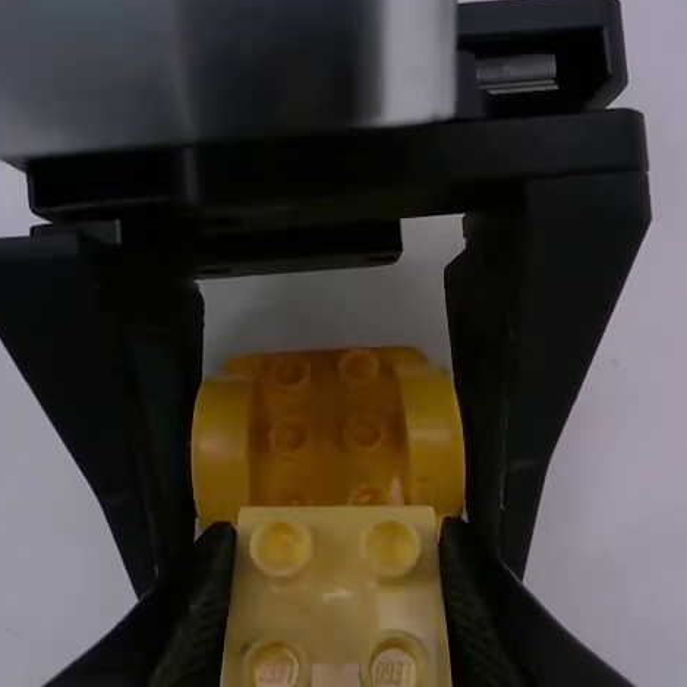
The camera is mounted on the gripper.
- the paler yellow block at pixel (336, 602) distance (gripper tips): 10 millimeters
